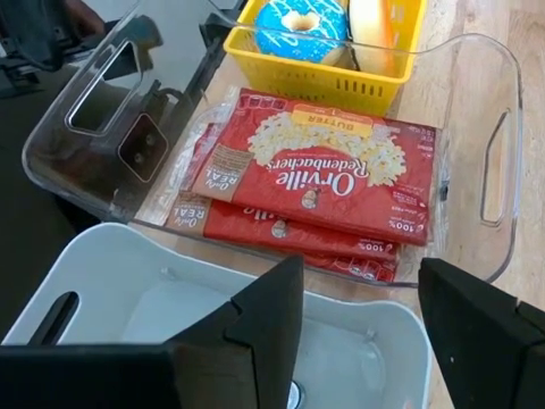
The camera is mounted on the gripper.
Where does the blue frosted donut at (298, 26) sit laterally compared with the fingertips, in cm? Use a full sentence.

To line the gripper up with the blue frosted donut at (298, 26), it needs to move 3 centimetres left.

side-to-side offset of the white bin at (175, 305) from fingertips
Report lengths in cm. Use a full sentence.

The left/right displacement of the white bin at (175, 305) relative to the tool tip is 11 centimetres left.

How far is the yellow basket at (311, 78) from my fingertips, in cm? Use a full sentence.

The distance separating the yellow basket at (311, 78) from the fingertips is 23 centimetres.

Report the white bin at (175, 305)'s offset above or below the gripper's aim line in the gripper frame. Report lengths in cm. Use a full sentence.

In the tool frame, the vertical correction needed to align with the white bin at (175, 305) is 10 centimetres down.

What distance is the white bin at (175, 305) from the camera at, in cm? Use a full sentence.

The range from the camera to the white bin at (175, 305) is 25 centimetres.

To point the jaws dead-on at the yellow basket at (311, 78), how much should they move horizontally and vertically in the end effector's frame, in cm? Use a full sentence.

To center the yellow basket at (311, 78) on the tool axis, the gripper moves 2 centimetres left and 5 centimetres up.

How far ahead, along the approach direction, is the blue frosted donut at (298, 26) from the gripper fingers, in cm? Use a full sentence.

Along the gripper's pointing direction, the blue frosted donut at (298, 26) lies ahead of the fingertips by 24 centimetres.

